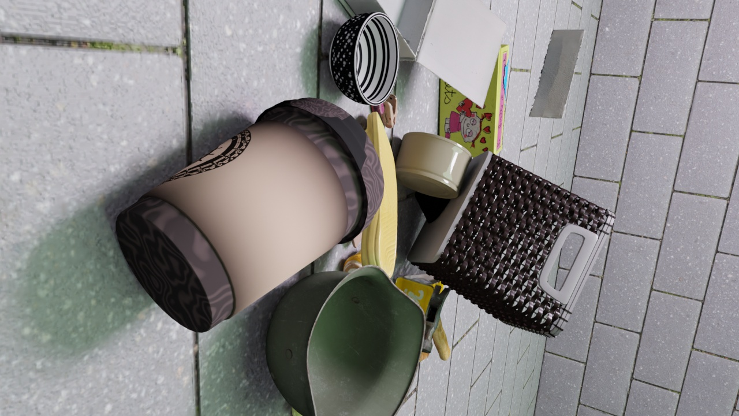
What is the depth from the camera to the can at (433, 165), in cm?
93.3
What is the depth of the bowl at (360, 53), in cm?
72.3
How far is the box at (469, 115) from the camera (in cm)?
106.6
